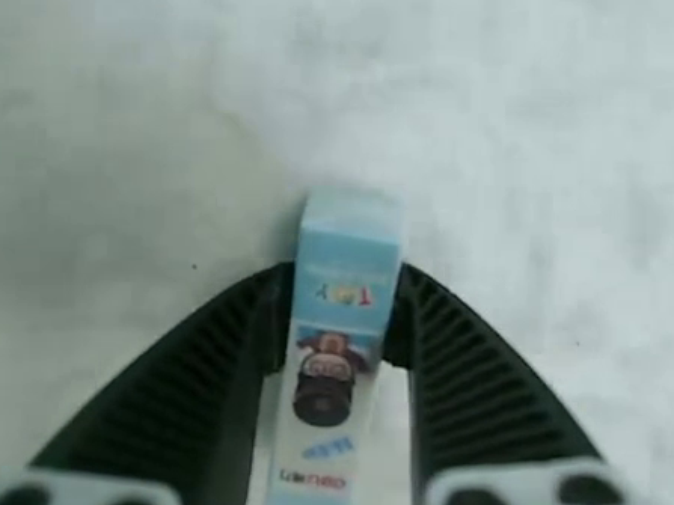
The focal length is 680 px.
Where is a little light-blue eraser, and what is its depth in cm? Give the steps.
Location: (340, 238)
Endpoints: (287, 358), (376, 370)
Size in the image = sqrt((376 - 287)^2 + (370 - 358)^2) = 90 px
Real size: about 1.7 cm
Distance = focal length * real size / size in the image = 680 * 1.7 / 90 = 12.8 cm
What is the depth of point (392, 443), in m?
0.16
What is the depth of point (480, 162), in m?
0.14
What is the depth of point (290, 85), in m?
0.13
